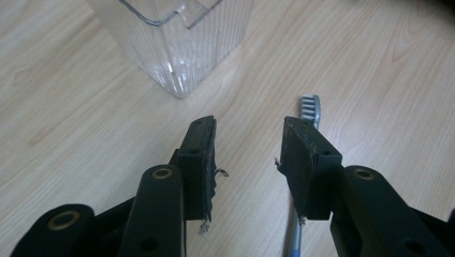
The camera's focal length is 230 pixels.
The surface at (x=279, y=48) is 0.0 cm above the table.
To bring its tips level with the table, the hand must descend 9.2 cm.
